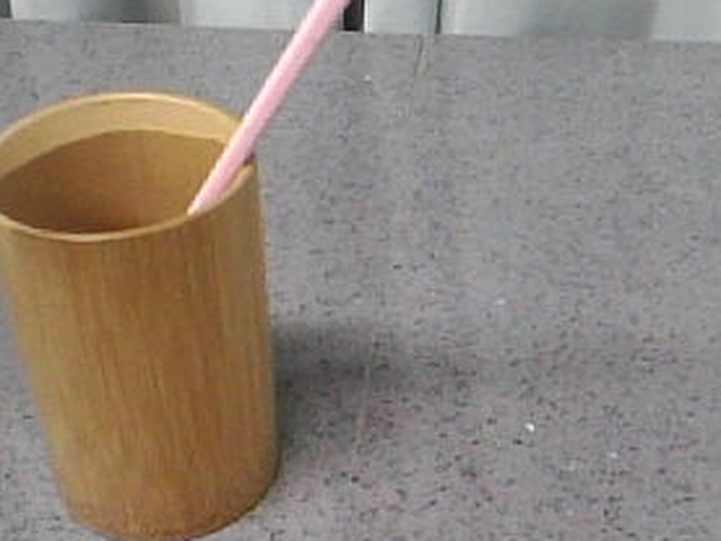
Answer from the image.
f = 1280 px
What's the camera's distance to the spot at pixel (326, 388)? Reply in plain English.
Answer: Approximately 48.5cm.
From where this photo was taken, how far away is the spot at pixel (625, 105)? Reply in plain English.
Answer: 64.3cm or so.
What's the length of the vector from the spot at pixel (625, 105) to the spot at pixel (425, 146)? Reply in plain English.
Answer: Roughly 10.6cm.
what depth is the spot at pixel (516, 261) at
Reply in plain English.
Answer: About 54.7cm.
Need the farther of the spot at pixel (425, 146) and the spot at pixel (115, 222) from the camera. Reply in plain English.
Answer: The more distant is the spot at pixel (425, 146).
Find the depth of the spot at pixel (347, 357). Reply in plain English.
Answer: It's about 49.9cm away.
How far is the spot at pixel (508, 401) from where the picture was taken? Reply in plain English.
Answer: 47.9cm.
